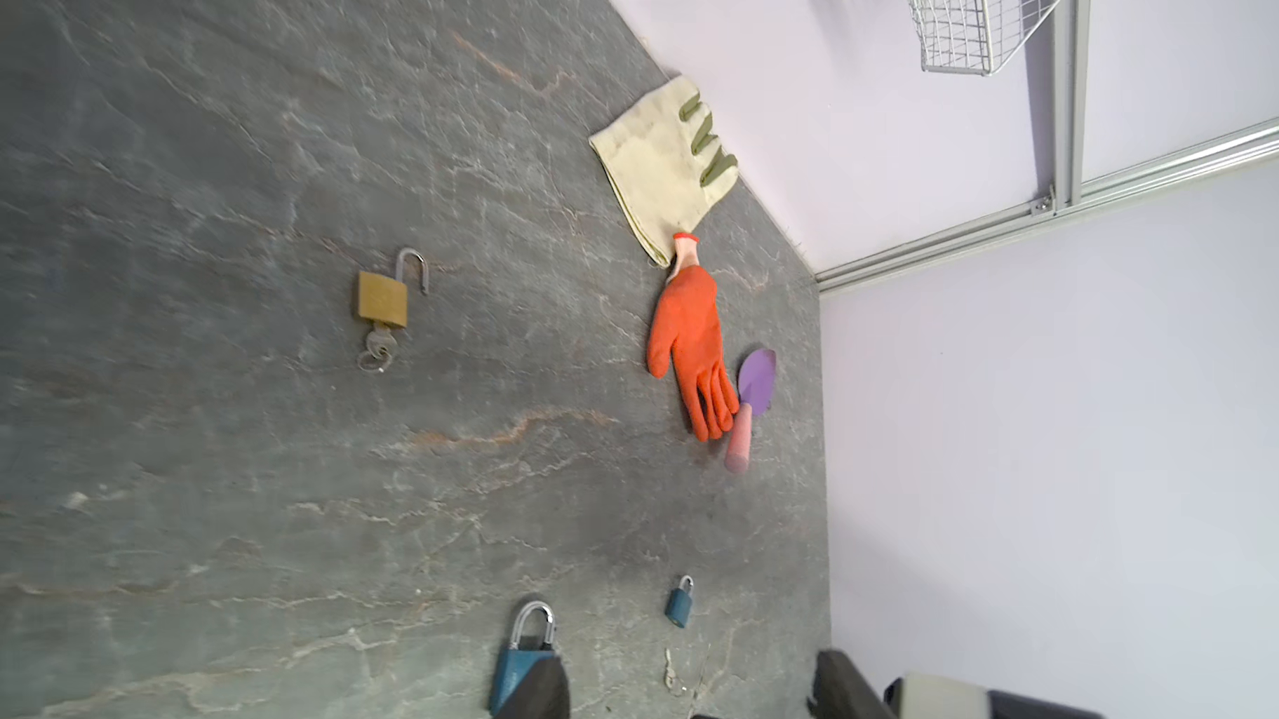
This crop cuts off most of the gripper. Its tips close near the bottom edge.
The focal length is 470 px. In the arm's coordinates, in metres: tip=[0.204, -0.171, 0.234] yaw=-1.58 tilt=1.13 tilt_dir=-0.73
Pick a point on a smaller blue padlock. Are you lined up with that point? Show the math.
Smaller blue padlock: pixel (680, 600)
Spot straight below the gripper: (283, 616)
Gap right in the picture ≈ 0.293 m
Gap up in the picture ≈ -0.012 m (as if seen from straight overhead; perspective puts the point's pixel above the landing spot)
Picture right, in the arm's axes = (cos(yaw), sin(yaw)) = (cos(-1.58), sin(-1.58)) = (-0.009, -1.000)
Picture up, in the arm's axes = (-sin(yaw), cos(yaw)) = (1.000, -0.009)
Move = gap right × picture right + gap up × picture up = 0.293 × (-0.009, -1.000) + (-0.012) × (1.000, -0.009) = (-0.015, -0.293) m
Goal = tip + move = (0.204, -0.171) + (-0.015, -0.293) = (0.189, -0.464) m
Distance to move = √((-0.015)² + (-0.293)²) = 0.293 m
Lined up (within 0.02 m)? 0.293 ≥ 0.02, so no
